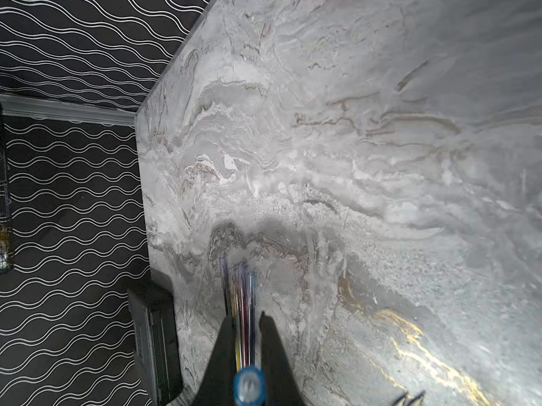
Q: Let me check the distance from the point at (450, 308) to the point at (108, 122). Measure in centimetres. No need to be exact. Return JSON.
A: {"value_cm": 86}
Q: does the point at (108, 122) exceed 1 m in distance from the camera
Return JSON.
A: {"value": false}
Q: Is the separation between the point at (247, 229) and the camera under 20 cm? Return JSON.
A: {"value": false}
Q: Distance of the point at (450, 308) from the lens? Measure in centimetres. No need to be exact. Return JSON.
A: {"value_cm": 17}
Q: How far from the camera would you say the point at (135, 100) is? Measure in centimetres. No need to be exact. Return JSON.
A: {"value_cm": 64}
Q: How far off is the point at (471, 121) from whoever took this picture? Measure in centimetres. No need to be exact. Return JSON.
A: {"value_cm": 16}
